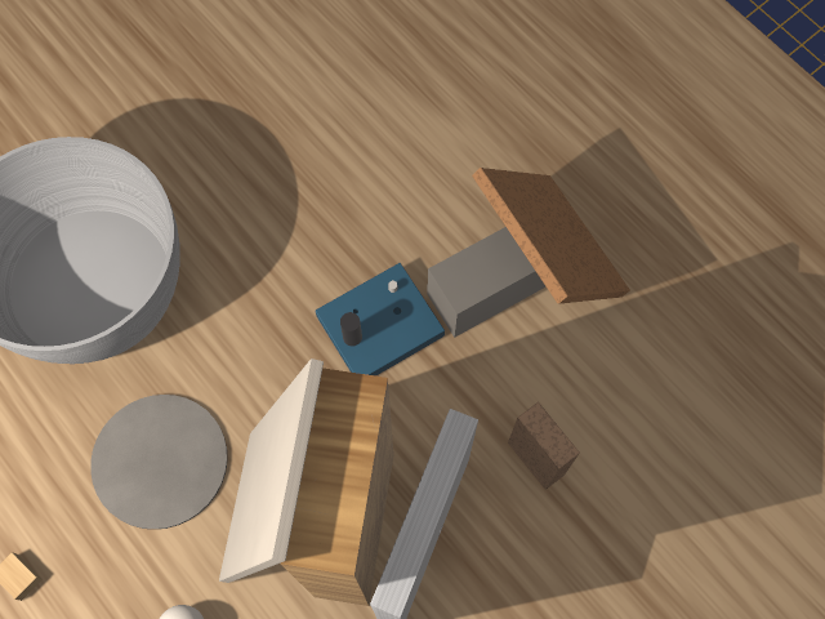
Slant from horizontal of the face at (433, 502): 0 deg
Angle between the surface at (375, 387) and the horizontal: 0 deg
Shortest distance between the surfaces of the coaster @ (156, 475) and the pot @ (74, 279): 3.8 centimeters
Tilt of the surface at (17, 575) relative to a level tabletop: 0 deg
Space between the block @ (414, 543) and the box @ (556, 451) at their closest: 3.3 centimeters
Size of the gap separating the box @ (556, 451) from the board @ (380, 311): 9.8 centimeters
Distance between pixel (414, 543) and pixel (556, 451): 12.8 centimeters
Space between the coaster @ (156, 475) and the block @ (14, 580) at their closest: 6.6 centimeters
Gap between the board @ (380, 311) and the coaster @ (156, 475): 10.8 centimeters
